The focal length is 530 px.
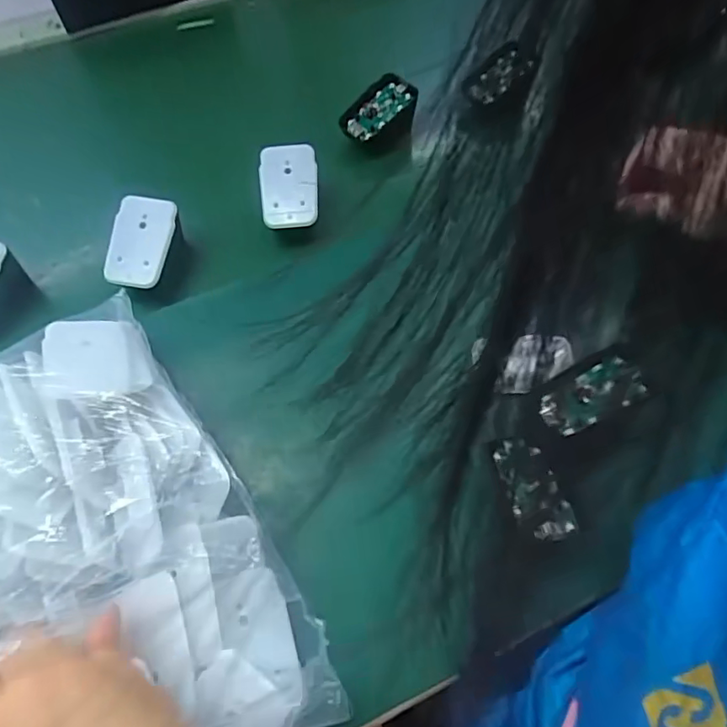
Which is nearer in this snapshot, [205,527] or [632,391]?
[205,527]

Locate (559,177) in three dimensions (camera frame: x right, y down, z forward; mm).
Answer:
(194, -184, 529)

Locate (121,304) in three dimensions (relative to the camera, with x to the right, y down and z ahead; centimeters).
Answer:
(-16.4, -4.0, 36.4)

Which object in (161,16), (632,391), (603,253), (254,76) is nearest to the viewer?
(632,391)

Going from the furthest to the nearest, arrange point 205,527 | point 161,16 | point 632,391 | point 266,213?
point 161,16 > point 266,213 > point 632,391 > point 205,527

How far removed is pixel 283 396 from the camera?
0.389 metres

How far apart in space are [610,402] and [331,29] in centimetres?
61.0

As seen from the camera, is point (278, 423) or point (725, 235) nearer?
point (278, 423)

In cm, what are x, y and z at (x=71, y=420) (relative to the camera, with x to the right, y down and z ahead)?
(-15.8, 3.1, 29.0)

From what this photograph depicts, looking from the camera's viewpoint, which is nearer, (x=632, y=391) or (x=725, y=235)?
(x=632, y=391)

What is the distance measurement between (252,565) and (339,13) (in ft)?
2.191

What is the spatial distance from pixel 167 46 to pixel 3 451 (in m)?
0.529

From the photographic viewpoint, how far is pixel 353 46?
72.3cm

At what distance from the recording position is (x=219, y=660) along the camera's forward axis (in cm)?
26.1

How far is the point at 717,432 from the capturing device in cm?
40.4

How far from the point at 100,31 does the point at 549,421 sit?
605 mm

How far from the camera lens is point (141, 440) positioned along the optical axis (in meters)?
0.297

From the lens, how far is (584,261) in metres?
0.481

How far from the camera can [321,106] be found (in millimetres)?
790

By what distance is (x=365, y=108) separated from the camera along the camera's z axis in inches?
18.92

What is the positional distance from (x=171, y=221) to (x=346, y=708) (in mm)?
335

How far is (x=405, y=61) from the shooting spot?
2.531 feet

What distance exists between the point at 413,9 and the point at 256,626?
0.757 metres
